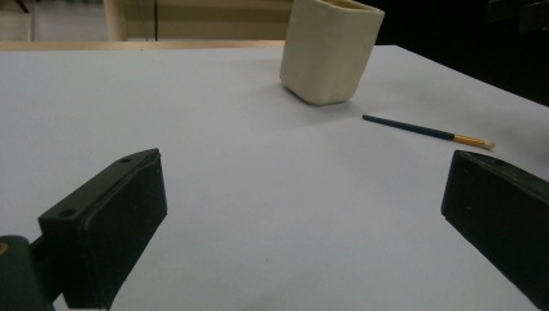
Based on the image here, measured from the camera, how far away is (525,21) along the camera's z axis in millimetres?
286

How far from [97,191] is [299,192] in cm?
16.2

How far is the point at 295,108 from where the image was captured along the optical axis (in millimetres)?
325

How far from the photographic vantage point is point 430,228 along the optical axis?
20.9 cm

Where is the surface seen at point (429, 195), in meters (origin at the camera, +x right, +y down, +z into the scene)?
(0.133, 0.034, 0.240)

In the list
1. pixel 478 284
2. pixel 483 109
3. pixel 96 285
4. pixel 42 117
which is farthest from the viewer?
pixel 483 109

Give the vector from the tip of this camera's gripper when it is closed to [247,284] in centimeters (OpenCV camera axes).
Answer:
(-2.4, 6.7, 3.9)

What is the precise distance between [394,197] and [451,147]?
0.462ft

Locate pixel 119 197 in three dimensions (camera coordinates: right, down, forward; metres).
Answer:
(-0.037, 0.010, 0.068)

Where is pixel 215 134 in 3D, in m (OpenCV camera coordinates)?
(-0.053, -0.019, 0.254)

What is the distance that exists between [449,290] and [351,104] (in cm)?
24.4

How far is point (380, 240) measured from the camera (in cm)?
19.1

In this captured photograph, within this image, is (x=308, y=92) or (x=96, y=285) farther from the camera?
(x=308, y=92)

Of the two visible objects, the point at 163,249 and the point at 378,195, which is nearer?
the point at 163,249

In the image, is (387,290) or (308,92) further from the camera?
(308,92)

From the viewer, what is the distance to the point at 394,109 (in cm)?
37.4

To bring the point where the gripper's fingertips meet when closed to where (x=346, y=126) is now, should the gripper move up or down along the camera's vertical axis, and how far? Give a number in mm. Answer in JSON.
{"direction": "up", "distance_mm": 34}

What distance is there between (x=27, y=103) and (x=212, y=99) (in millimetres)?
160

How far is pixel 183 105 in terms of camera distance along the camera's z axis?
11.12 inches

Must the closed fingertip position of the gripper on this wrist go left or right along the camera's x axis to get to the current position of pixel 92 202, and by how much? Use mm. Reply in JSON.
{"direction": "left", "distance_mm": 49}

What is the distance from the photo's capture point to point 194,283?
0.482ft

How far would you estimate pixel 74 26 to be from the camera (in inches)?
89.22

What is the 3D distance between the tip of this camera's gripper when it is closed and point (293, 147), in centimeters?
14.9

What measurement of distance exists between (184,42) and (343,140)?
36.3 cm

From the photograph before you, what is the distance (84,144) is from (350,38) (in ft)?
0.85

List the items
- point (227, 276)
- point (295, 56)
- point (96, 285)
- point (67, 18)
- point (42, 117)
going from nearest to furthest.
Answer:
point (96, 285) → point (227, 276) → point (42, 117) → point (295, 56) → point (67, 18)

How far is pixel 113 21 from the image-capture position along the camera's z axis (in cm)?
150.2
